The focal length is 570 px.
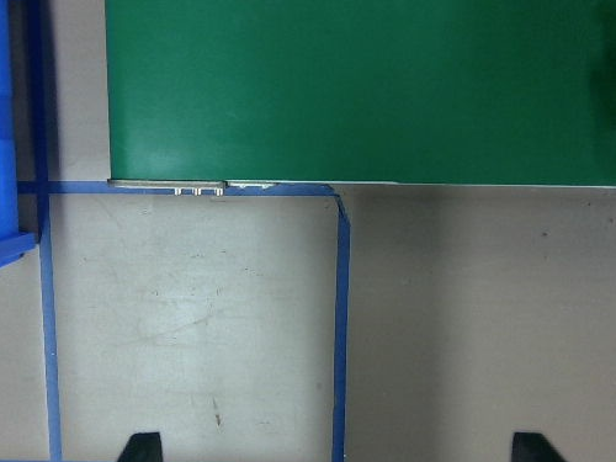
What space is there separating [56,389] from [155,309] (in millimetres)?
111

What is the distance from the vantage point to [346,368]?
47.4cm

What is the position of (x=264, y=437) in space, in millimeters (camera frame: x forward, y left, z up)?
(481, 37, -175)

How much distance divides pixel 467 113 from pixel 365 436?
10.92 inches

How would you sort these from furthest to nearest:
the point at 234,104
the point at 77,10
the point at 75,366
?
the point at 75,366 → the point at 77,10 → the point at 234,104

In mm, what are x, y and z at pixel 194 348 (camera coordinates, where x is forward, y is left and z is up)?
(469, 94, -97)

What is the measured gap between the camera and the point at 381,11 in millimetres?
370

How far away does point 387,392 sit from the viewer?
18.78 inches

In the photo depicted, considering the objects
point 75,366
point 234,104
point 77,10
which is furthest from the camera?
point 75,366

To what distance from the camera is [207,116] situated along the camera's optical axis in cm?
37.6

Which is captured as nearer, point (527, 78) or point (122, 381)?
point (527, 78)

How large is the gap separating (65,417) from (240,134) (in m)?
0.290

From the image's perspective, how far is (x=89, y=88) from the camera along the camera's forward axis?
0.438 metres

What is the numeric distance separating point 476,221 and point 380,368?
14.4 cm

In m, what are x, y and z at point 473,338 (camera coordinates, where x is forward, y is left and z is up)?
(0.471, -0.136, -0.088)

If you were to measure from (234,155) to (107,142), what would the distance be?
0.417ft

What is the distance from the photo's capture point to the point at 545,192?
0.455m

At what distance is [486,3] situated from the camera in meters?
0.370

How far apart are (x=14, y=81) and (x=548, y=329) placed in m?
0.467

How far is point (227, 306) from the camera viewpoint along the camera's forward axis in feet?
1.525

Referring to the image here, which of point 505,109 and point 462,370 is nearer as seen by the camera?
point 505,109

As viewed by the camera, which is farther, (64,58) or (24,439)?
(24,439)

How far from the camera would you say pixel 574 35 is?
0.374 meters
